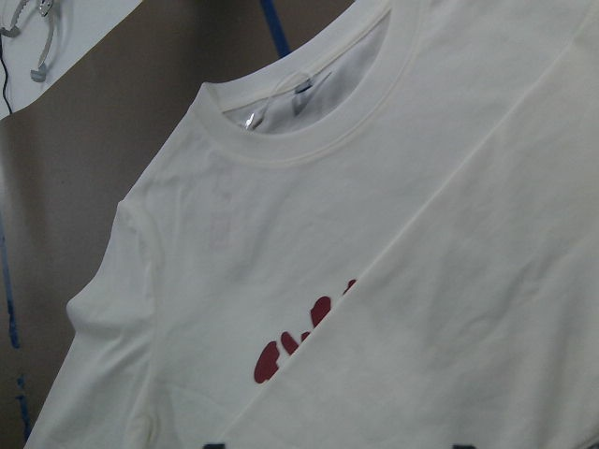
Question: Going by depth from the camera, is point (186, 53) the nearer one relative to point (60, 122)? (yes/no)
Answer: yes

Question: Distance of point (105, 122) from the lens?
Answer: 42.9 centimetres

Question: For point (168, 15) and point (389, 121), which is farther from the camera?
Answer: point (168, 15)

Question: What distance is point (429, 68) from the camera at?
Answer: 28.0 centimetres

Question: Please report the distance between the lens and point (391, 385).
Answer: 26.7 centimetres

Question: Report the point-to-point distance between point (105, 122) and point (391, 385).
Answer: 35.9 centimetres

